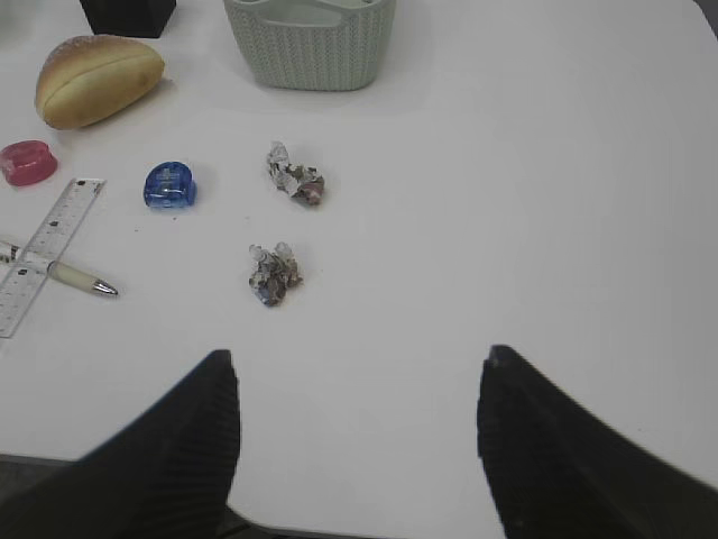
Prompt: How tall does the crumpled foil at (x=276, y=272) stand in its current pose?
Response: 28 mm

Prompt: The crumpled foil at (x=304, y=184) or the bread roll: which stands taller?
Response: The bread roll

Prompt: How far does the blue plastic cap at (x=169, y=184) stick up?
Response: 20 mm

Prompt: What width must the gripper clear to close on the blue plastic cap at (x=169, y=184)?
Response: 38 mm

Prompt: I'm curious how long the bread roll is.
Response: 109 mm

